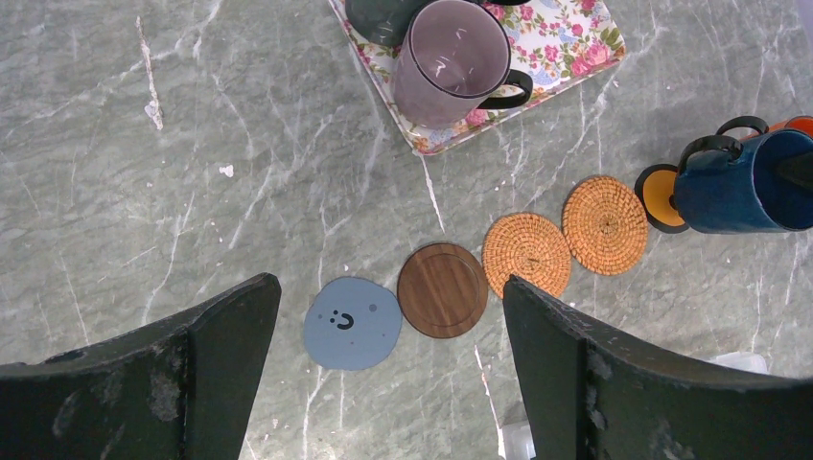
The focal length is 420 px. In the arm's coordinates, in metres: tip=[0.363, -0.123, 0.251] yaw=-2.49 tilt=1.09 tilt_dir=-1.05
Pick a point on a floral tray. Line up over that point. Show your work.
Floral tray: pixel (566, 40)
Spot straight below the gripper: (333, 298)
Error right in the picture ≈ 0.248 m
Error up in the picture ≈ 0.294 m
Picture right, in the arm's axes = (cos(yaw), sin(yaw)) = (cos(-2.49), sin(-2.49)) = (-0.795, -0.606)
Picture up, in the arm's axes = (-sin(yaw), cos(yaw)) = (0.606, -0.795)
Move = error right × picture right + error up × picture up = 0.248 × (-0.795, -0.606) + 0.294 × (0.606, -0.795) = (-0.019, -0.384) m
Target = tip + move = (0.363, -0.123) + (-0.019, -0.384) = (0.344, -0.507) m
Length of the move = √((-0.019)² + (-0.384)²) = 0.384 m
Lined up already (within 0.02 m)? 0.384 ≥ 0.02, so no
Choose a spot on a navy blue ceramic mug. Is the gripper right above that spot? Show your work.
Navy blue ceramic mug: pixel (743, 184)
Spot straight below the gripper: (333, 298)
Error right in the picture ≈ 0.330 m
Error up in the picture ≈ 0.098 m
Picture right, in the arm's axes = (cos(yaw), sin(yaw)) = (cos(-2.49), sin(-2.49)) = (-0.795, -0.606)
Picture up, in the arm's axes = (-sin(yaw), cos(yaw)) = (0.606, -0.795)
Move = error right × picture right + error up × picture up = 0.330 × (-0.795, -0.606) + 0.098 × (0.606, -0.795) = (-0.203, -0.278) m
Target = tip + move = (0.363, -0.123) + (-0.203, -0.278) = (0.160, -0.401) m
Length of the move = √((-0.203)² + (-0.278)²) = 0.344 m
Lined up (within 0.02 m)? 0.344 ≥ 0.02, so no
